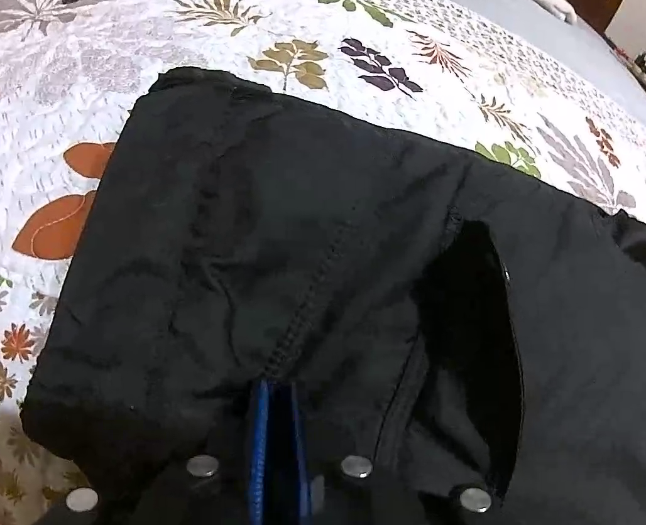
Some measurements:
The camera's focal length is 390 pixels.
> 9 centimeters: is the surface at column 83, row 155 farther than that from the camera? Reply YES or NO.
YES.
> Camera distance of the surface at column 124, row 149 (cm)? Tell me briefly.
About 12.2 centimeters from the camera.
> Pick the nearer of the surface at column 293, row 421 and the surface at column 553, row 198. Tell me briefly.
Looks like the surface at column 293, row 421.
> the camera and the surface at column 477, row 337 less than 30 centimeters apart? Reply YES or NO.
YES.
